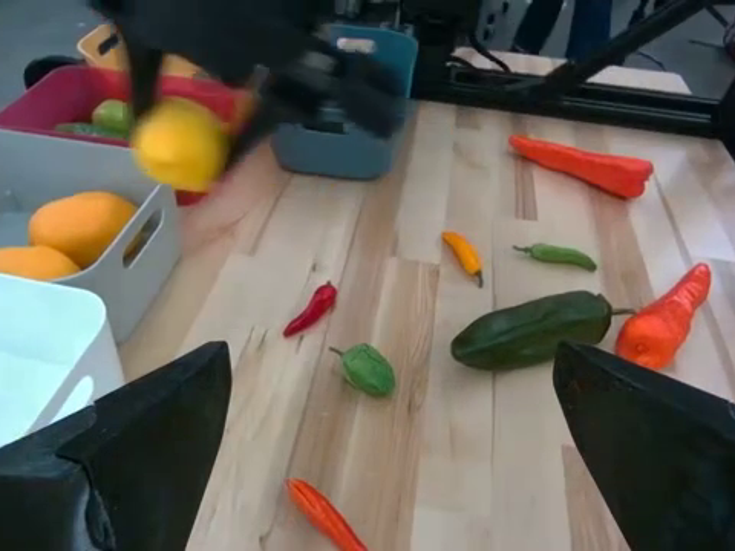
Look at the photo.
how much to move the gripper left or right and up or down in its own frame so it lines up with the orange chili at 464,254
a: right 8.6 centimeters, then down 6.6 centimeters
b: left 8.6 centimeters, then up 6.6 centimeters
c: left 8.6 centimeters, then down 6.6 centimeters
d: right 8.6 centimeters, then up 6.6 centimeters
a
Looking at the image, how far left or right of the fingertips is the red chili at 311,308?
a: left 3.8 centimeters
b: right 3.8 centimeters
a
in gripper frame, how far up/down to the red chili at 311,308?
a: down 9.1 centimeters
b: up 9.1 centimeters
a
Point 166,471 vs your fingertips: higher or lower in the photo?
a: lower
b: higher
a
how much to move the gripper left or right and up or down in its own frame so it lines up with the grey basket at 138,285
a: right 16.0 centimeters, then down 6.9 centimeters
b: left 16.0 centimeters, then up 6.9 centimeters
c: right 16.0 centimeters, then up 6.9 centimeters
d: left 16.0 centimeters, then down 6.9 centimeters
d
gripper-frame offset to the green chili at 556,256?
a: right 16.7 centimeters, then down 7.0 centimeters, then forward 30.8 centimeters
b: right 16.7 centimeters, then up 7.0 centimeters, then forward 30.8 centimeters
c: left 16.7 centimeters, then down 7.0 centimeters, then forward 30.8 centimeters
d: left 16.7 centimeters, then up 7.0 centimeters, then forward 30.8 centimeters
a
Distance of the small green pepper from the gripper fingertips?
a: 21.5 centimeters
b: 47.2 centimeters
a
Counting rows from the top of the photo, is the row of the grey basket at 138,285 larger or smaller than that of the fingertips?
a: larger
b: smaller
b
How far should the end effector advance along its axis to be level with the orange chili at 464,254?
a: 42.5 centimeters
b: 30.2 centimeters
b
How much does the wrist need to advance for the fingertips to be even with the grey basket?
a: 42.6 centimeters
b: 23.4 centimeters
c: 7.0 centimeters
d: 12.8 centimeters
b
